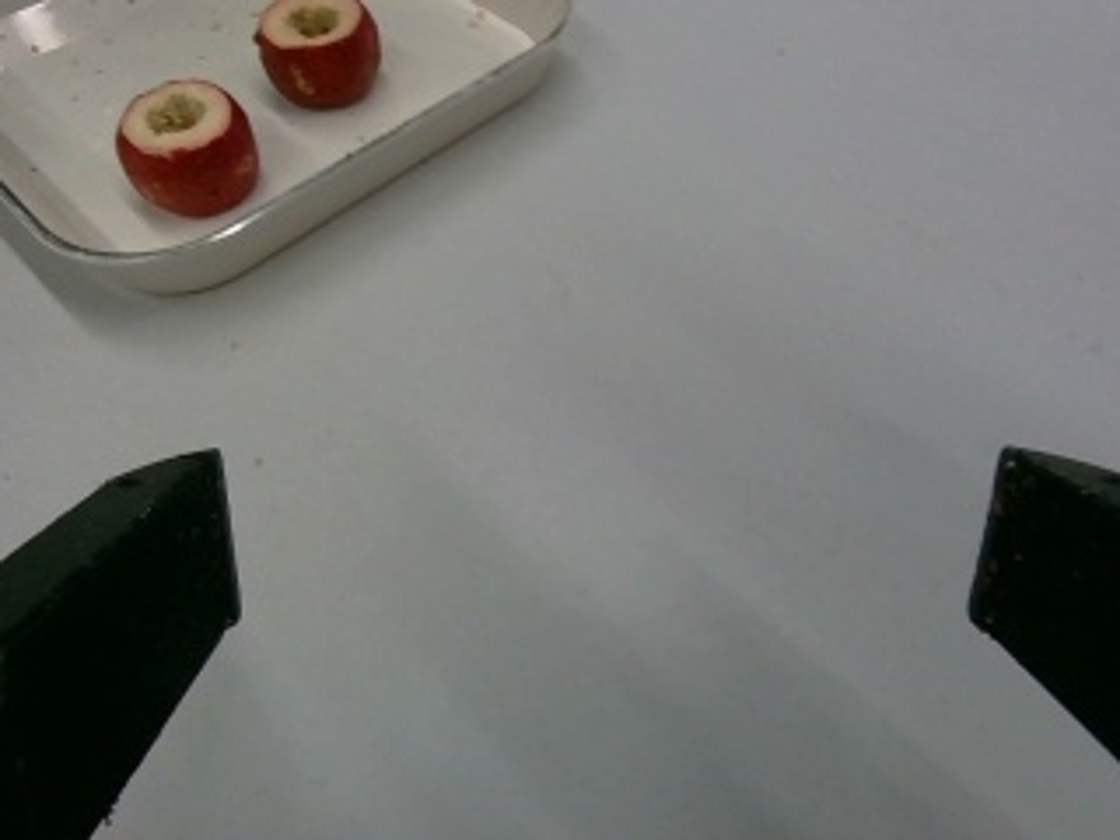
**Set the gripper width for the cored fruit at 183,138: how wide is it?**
1.1 inches

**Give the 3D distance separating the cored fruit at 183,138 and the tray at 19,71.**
3.4 inches

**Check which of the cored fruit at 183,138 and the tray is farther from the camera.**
the tray

